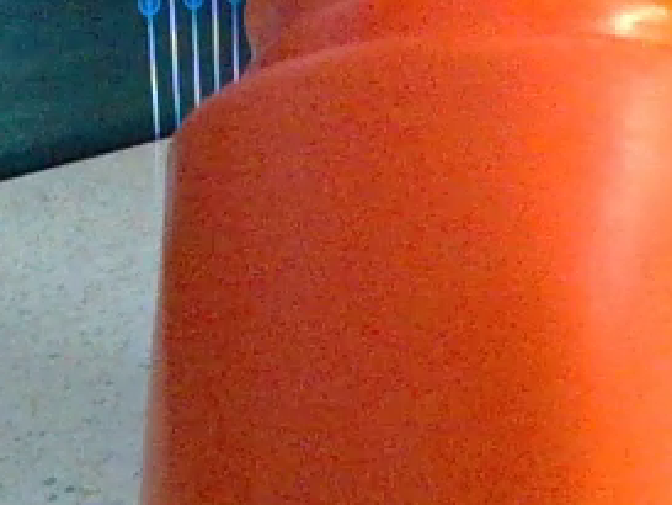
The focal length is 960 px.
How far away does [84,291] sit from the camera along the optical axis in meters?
0.484

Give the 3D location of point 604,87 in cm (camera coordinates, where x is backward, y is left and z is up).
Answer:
(-5.3, -1.5, 0.9)

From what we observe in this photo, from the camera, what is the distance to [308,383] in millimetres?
54

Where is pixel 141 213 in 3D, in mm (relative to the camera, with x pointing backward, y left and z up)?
(-565, 108, 22)

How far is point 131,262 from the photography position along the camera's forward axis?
512 mm

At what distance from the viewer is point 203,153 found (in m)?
0.064

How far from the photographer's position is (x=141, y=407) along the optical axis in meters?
0.400

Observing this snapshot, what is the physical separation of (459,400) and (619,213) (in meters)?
0.014

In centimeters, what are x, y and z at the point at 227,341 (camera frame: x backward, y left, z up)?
(-5.8, 0.6, -0.5)

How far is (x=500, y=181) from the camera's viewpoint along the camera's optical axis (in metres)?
0.052

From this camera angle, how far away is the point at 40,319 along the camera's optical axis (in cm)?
45.9

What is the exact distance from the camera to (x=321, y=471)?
0.053 meters

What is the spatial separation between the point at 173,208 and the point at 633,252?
3.2 cm

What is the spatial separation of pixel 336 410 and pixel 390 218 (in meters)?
0.011

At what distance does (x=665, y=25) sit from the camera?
0.196 ft
